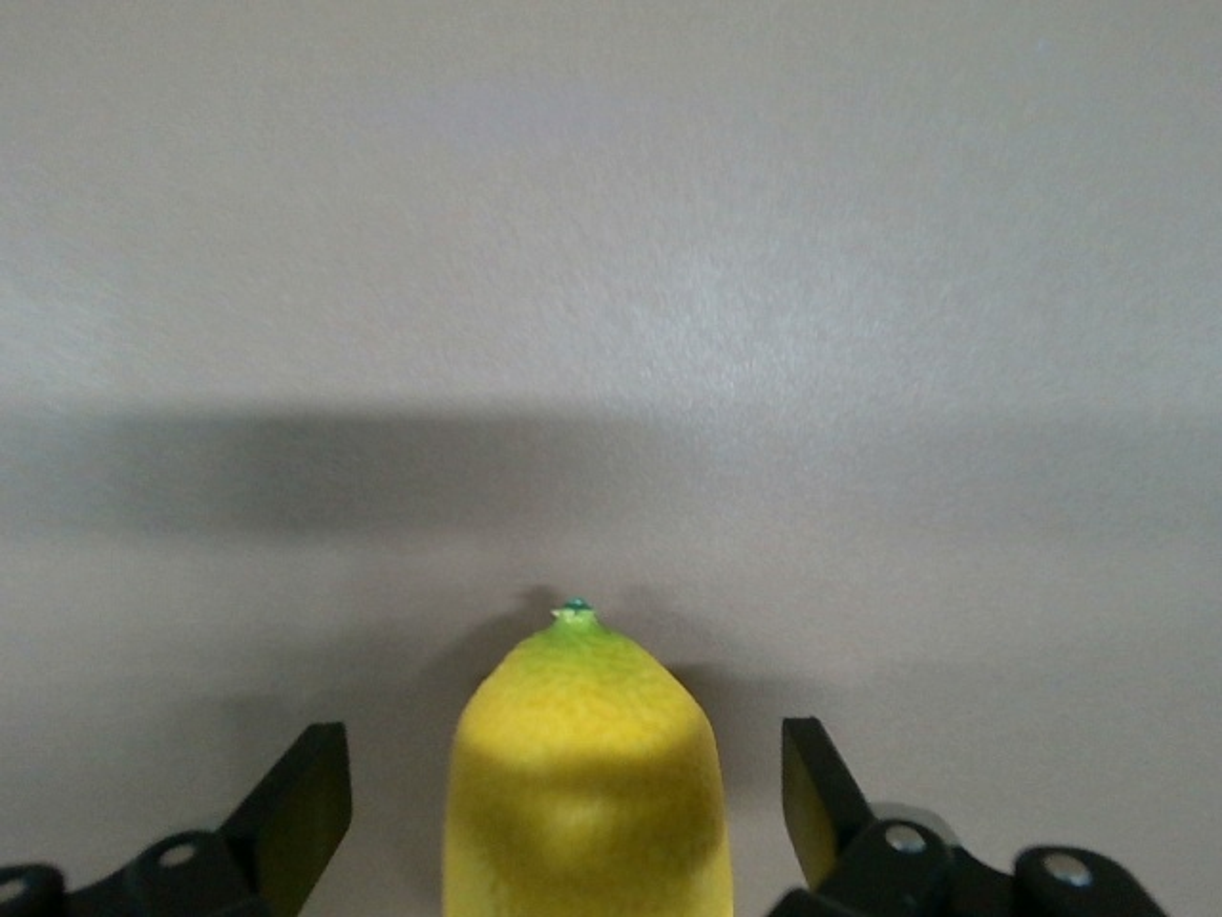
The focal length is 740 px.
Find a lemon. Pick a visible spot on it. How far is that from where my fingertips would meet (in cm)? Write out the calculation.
Where the fingertips would meet: at (566, 730), depth: about 16.4 cm
Lemon: at (587, 801), depth: about 12.7 cm
Ahead = object depth - fingertip depth = 12.7 - 16.4 = -3.7 cm
Right of the fingertips: about 0.6 cm
Down from the fingertips: about -0.1 cm
Distance = sqrt(ahead^2 + right^2 + down^2) = sqrt((-3.7)^2 + 0.6^2 + (-0.1)^2) = 3.7 cm
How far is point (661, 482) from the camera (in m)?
0.175
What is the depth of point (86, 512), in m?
0.168
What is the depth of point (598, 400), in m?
0.173
